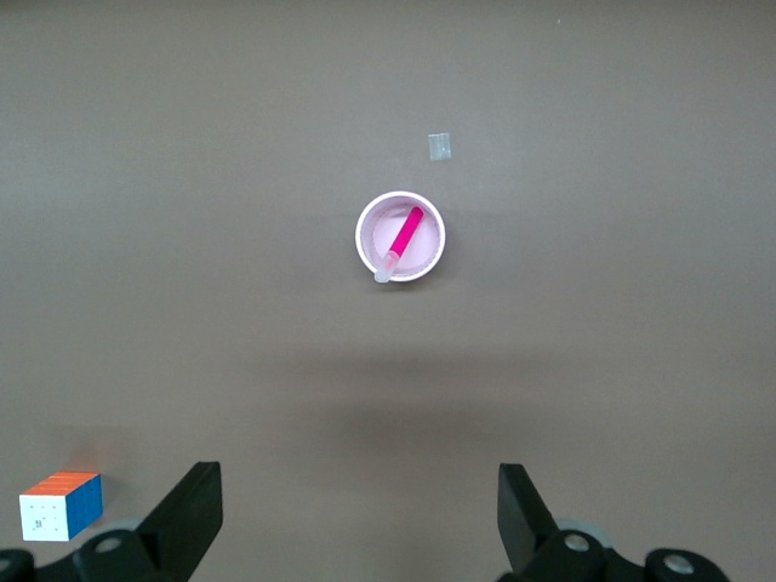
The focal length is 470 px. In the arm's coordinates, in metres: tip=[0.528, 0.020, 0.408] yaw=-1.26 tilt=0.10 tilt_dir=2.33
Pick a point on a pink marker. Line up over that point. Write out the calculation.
Pink marker: pixel (386, 269)
Spot straight below the gripper: (413, 302)
Offset right in the image: about -0.022 m
Offset up in the image: about 0.049 m
Image right, in the arm's axes = (cos(yaw), sin(yaw)) = (cos(-1.26), sin(-1.26)) = (0.306, -0.952)
Image up, in the arm's axes = (-sin(yaw), cos(yaw)) = (0.952, 0.306)
Move = offset right * image right + offset up * image up = -0.022 * (0.306, -0.952) + 0.049 * (0.952, 0.306) = (0.040, 0.036) m
Target = tip + move = (0.528, 0.020) + (0.040, 0.036) = (0.568, 0.056) m
Distance to move = sqrt(0.040^2 + 0.036^2) = 0.054 m
Lined up already (within 0.02 m)? 0.054 >= 0.02, so no
